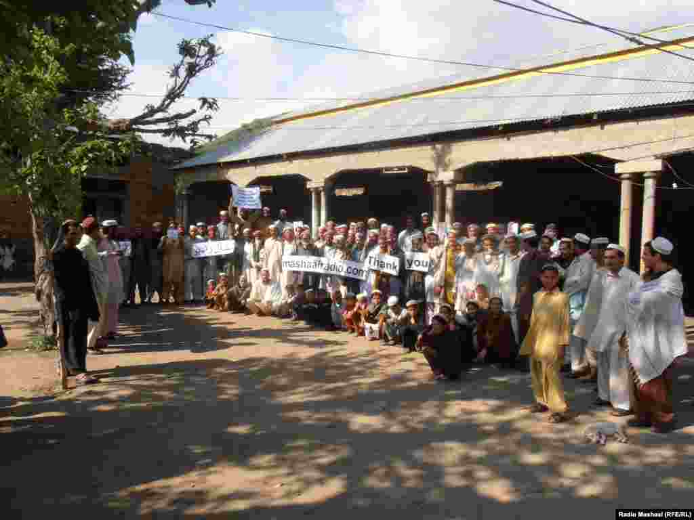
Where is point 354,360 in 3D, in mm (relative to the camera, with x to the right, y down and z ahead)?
(93, 1314, 7586)

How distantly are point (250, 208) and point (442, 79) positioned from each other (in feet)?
24.4

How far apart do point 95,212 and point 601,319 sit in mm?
18364

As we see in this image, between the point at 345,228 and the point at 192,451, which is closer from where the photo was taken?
the point at 192,451

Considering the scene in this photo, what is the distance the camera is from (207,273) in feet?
41.1

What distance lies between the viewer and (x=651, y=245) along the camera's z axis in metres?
4.91

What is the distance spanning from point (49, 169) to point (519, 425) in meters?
6.30

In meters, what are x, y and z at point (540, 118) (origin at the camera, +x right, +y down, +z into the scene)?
(3.33, -2.43, 10.01)

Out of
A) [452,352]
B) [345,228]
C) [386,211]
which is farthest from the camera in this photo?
[386,211]

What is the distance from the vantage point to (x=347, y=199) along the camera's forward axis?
19.3 m

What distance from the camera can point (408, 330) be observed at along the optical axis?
320 inches

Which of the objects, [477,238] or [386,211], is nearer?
[477,238]

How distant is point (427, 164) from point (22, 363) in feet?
26.7

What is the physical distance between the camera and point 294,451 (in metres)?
4.60

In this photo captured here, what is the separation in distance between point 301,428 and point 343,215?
14.7 meters

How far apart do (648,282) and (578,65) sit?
28.2 ft

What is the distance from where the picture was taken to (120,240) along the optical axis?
11.8m

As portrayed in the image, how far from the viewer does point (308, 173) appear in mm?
14773

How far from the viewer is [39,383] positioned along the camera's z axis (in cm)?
661

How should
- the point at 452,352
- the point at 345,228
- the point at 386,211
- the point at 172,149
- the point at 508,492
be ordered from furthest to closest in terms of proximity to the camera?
the point at 172,149, the point at 386,211, the point at 345,228, the point at 452,352, the point at 508,492

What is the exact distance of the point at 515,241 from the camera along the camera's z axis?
7648 mm

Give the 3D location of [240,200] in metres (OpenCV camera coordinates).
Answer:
(-2.27, -1.28, 12.42)

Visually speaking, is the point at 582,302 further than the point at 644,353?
Yes
